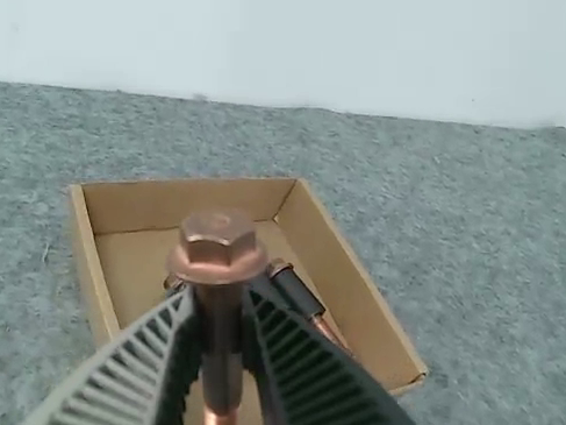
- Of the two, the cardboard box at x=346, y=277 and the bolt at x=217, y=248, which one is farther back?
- the cardboard box
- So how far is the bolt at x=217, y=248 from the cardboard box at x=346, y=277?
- 228 millimeters
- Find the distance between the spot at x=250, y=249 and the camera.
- 112 millimeters
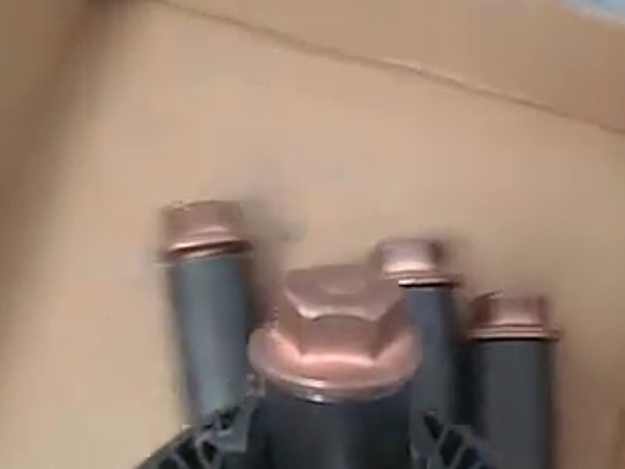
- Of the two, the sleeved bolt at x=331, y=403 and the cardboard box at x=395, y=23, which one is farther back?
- the cardboard box
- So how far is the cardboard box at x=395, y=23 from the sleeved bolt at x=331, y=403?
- 115 millimeters
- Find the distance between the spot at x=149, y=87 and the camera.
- 214 millimeters
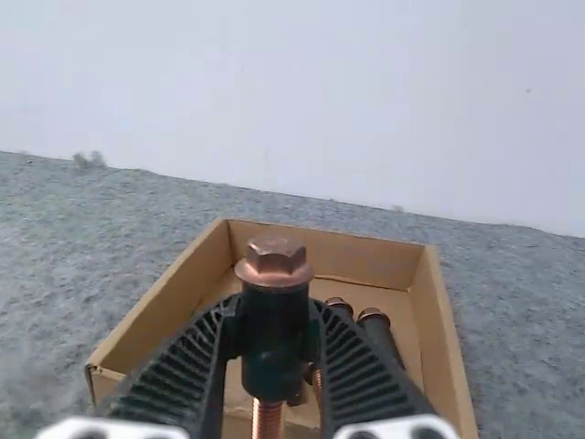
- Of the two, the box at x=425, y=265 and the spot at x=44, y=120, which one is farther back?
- the spot at x=44, y=120
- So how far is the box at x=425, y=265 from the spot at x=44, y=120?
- 497 millimeters
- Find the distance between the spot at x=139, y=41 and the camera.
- 441 millimeters
